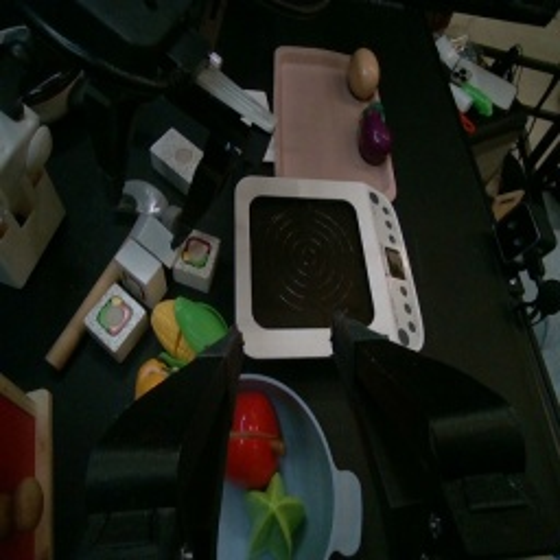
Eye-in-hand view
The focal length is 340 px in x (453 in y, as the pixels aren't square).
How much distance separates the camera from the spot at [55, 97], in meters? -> around 0.375 m
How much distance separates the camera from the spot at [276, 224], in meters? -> around 0.344 m
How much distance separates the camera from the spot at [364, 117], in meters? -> around 0.431 m
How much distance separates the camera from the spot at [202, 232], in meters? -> around 0.343 m
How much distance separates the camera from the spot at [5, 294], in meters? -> around 0.316 m
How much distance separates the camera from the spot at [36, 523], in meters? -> around 0.210 m
